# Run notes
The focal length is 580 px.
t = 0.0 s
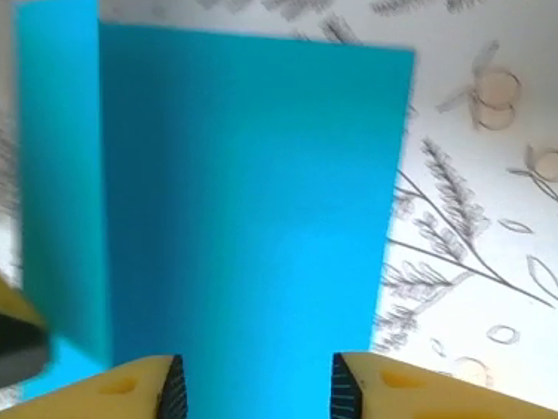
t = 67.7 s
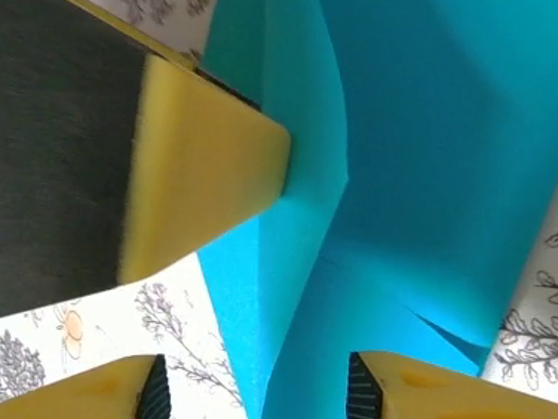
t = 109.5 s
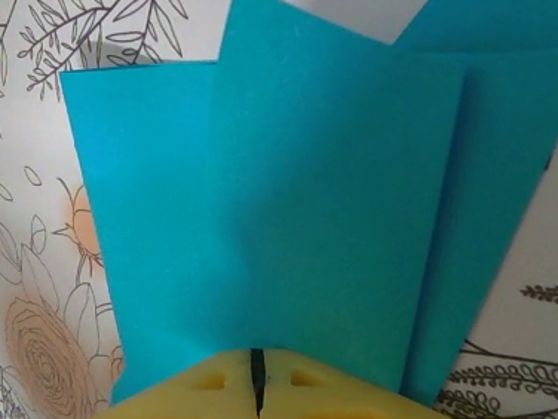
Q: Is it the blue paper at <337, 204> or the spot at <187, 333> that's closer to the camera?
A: The blue paper at <337, 204>.
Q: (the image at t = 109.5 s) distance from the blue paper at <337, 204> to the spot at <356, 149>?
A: 0.8 cm.
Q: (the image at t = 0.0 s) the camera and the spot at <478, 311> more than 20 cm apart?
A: Nope.
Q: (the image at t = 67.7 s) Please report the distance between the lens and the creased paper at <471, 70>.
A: 11.4 cm.
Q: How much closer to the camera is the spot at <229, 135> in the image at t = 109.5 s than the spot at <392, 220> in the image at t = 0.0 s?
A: 6.9 cm.
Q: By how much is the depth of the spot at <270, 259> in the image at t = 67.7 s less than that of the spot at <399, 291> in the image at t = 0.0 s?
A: 3.0 cm.
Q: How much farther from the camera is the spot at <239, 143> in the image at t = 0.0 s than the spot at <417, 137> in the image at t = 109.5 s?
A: 10.5 cm.
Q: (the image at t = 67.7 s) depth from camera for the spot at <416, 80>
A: 12.1 cm.
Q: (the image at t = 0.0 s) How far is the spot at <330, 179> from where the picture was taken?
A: 15.7 cm.
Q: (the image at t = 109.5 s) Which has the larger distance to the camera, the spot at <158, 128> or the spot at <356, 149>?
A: The spot at <158, 128>.
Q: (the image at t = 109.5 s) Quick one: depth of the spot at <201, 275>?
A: 9.5 cm.
